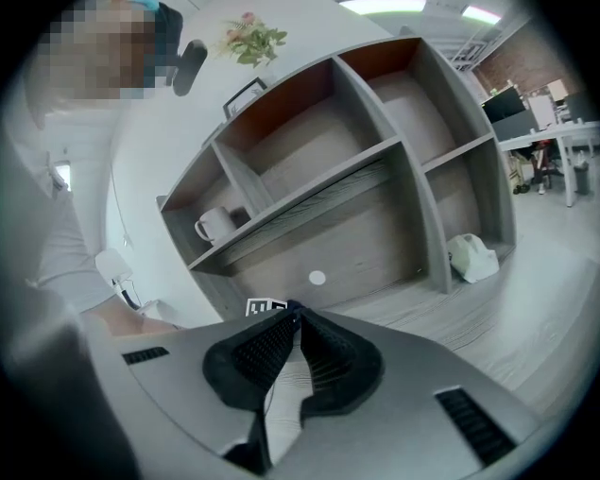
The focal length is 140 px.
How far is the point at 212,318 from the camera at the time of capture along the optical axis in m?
0.639

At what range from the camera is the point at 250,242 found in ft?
1.410

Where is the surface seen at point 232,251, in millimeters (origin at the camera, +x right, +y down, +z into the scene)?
(-228, 40, 457)

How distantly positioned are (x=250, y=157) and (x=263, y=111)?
147 millimetres

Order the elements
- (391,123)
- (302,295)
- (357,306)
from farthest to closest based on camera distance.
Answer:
1. (302,295)
2. (357,306)
3. (391,123)

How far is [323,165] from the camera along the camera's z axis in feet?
1.100

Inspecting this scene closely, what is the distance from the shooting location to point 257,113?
24.1 cm

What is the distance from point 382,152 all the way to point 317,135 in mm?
183

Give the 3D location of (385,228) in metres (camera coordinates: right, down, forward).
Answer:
(0.225, -0.031, 0.339)

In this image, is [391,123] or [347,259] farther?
[347,259]

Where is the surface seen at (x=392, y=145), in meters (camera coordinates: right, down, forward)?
(0.153, -0.157, 0.185)

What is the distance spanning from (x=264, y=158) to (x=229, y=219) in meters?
0.199

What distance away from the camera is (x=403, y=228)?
0.327 m

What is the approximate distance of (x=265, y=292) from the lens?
0.488 m

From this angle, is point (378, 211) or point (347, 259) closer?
point (378, 211)

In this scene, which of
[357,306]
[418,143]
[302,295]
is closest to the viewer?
[418,143]

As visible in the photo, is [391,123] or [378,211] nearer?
[391,123]

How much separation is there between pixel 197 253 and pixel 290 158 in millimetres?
423

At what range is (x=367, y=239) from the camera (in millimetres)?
360

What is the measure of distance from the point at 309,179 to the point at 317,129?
134 mm

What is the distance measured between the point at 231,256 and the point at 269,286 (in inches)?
6.77

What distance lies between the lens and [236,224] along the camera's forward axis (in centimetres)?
44.1

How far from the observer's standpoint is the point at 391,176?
28.8cm
